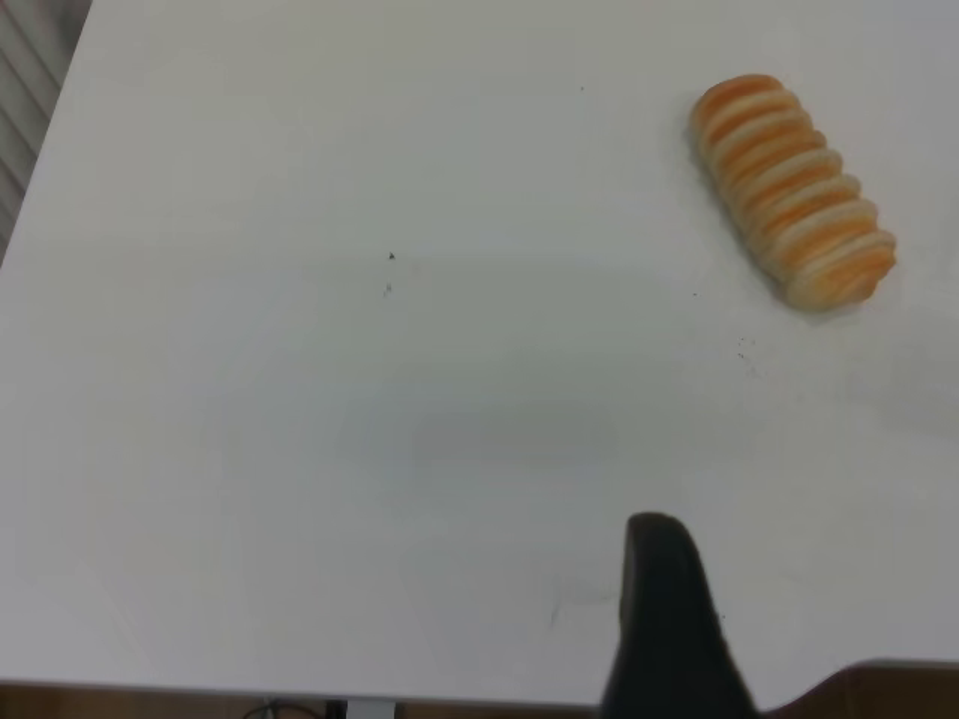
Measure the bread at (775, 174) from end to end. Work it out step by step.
True size ≈ 13.0 cm
Endpoints: (715, 87), (862, 300)
Size in pixels = √((862 − 715)² + (300 − 87)²) = 259 px
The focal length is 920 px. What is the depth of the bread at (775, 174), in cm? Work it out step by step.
Distance from the camera = focal length × true size ÷ size in pixels = 920 × 13.0 ÷ 259 = 46.2 cm
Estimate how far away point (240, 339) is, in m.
0.459
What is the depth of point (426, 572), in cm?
39.3
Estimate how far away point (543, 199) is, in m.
0.495
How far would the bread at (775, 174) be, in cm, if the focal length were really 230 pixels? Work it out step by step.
Distance from the camera = focal length × true size ÷ size in pixels = 230 × 13.0 ÷ 259 = 11.5 cm
